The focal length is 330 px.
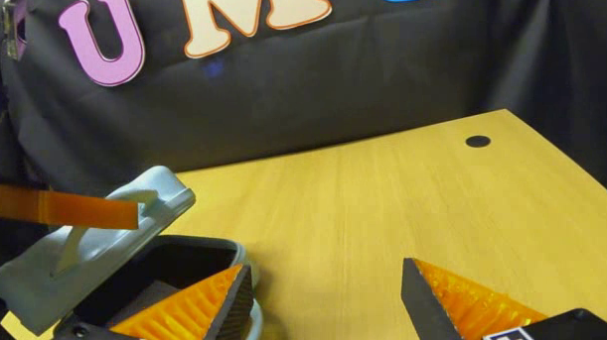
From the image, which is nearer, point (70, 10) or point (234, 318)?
point (234, 318)

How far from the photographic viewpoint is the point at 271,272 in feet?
1.557

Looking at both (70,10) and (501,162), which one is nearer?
(501,162)

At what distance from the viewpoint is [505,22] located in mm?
584

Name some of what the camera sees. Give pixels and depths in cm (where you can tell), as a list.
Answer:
- lid (101, 235)
- bare wooden table (399, 215): 51.7 cm

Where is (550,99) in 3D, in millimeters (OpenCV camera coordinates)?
(701, -204, 672)

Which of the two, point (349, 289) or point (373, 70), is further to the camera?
point (373, 70)

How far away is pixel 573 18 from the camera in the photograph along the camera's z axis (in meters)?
0.492

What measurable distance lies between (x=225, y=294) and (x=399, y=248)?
380mm

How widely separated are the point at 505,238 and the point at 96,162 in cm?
111.2

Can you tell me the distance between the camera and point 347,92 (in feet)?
2.420

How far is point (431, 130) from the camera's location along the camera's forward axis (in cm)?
74.8

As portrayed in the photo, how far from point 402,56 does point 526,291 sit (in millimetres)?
616

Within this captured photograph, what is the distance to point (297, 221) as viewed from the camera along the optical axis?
0.578m

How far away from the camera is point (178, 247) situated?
44.9cm

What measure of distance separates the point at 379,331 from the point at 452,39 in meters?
0.706

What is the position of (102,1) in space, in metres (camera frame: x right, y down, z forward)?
(-0.575, -0.504, 0.624)

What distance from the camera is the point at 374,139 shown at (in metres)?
0.795
